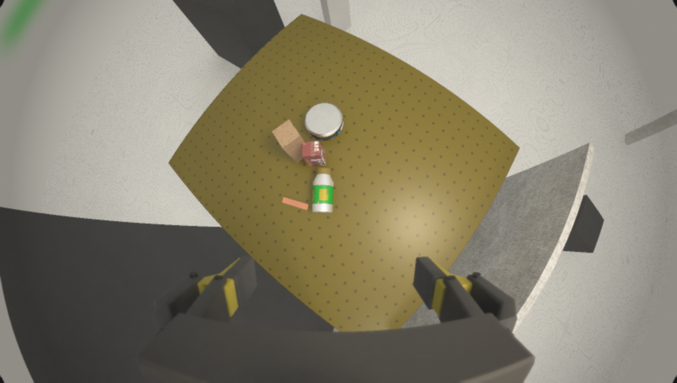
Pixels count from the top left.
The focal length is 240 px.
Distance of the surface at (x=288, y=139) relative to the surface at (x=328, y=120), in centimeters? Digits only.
11.9
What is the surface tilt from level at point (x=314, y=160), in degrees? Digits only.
90
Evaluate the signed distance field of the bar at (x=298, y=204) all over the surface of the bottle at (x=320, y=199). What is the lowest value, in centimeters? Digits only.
1.6
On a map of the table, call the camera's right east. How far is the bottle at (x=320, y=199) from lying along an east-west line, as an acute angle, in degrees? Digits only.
89
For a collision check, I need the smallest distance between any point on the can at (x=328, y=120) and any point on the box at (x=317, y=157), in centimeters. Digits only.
2.9
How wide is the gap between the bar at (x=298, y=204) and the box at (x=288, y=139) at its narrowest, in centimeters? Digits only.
8.3
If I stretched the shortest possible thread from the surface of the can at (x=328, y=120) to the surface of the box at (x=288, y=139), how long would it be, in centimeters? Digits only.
2.0
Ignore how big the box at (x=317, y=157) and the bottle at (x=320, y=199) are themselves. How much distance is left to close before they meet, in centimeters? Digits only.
1.3
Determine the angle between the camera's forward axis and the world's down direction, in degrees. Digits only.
10
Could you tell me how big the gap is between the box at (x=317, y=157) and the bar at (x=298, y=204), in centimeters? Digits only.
8.2
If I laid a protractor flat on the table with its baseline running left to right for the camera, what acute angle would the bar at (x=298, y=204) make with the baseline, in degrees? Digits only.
16
